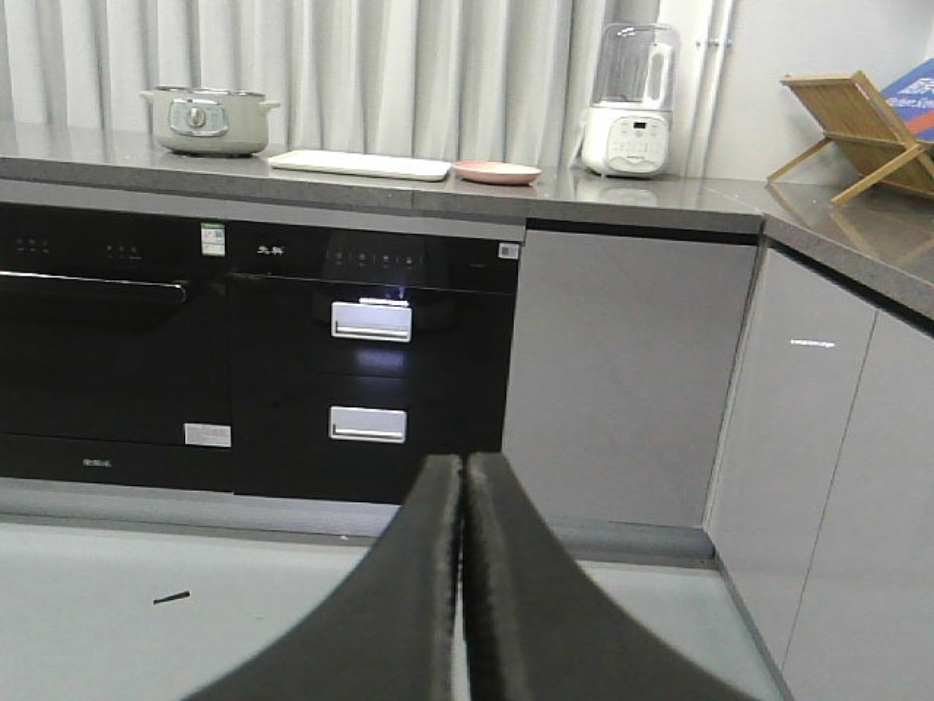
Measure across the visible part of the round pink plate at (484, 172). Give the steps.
True span ≈ 18.3 cm
Edges: (452, 169), (537, 177)
Span in pixels = √((537 - 452)² + (177 - 169)²) = 85 px
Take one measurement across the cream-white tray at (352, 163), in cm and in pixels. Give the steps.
True span ≈ 38.5 cm
Edges: (272, 157), (448, 172)
Span in pixels = √((448 - 272)² + (172 - 157)²) = 177 px
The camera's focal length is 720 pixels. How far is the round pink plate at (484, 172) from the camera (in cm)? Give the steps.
Depth = focal length × true span / span in pixels = 720 × 18.3 / 85 = 155.0 cm
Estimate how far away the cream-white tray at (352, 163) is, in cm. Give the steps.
Depth = focal length × true span / span in pixels = 720 × 38.5 / 177 = 156.6 cm
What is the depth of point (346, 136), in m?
1.990
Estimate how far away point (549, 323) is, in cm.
149.3
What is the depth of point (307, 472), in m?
1.623
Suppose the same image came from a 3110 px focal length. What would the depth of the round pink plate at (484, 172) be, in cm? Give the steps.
Depth = focal length × true span / span in pixels = 3110 × 18.3 / 85 = 669.6 cm
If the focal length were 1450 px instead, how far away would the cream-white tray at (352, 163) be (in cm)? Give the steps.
Depth = focal length × true span / span in pixels = 1450 × 38.5 / 177 = 315.4 cm
